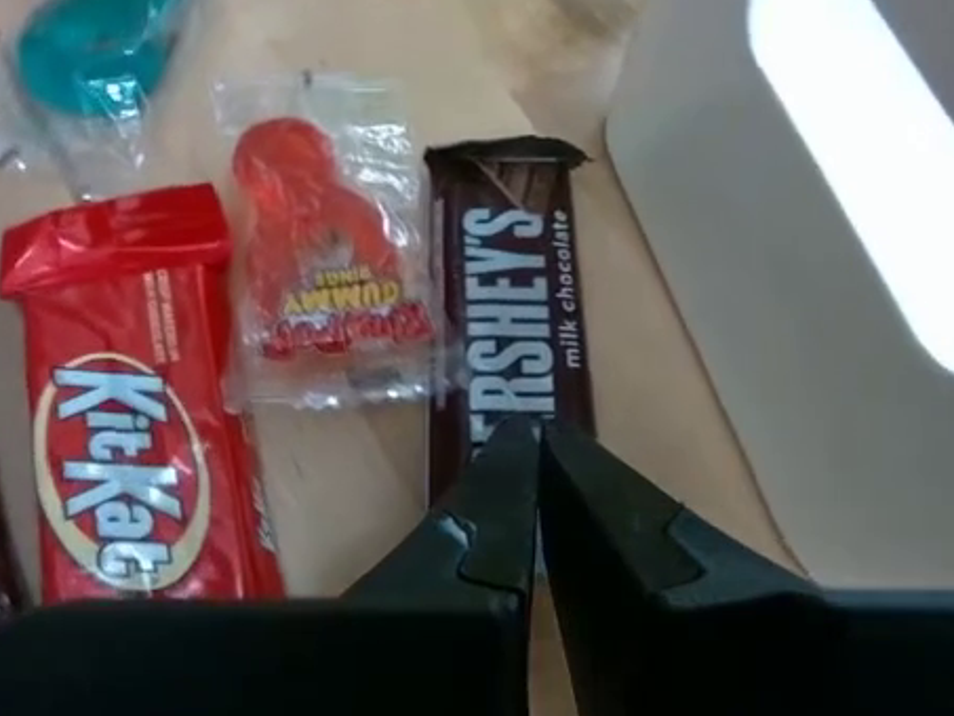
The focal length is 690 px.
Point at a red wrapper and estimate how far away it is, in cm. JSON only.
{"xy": [114, 264], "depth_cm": 11.1}
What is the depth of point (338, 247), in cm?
12.5
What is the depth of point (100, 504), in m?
0.099
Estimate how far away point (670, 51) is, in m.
0.112
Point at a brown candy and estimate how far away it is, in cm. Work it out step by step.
Position in the image: (502, 177)
Opposite edges: (449, 320), (582, 318)
Size in pixels = √((582 - 449)² + (320 - 318)²) = 133 px
Physical size ≈ 2.4 cm
Distance = focal length × physical size / size in pixels = 690 × 2.4 / 133 = 12.5 cm
